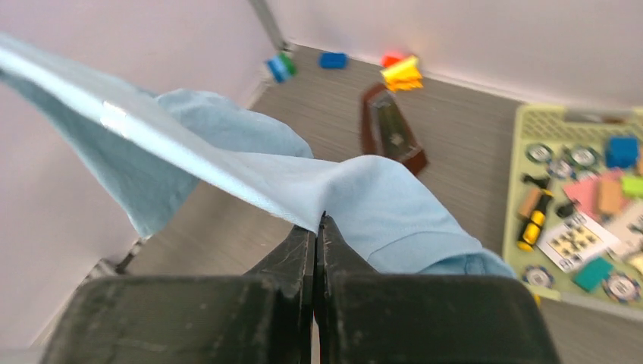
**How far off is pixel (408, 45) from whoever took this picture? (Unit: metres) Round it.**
It's 0.68 m away.

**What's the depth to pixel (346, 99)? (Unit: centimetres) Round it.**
Around 76 cm.

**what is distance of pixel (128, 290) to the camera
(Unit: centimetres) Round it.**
The depth is 3 cm.

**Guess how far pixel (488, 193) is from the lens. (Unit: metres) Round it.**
Around 0.56 m.

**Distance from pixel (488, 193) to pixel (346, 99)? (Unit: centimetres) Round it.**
Roughly 37 cm.

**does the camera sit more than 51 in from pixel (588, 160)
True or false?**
false

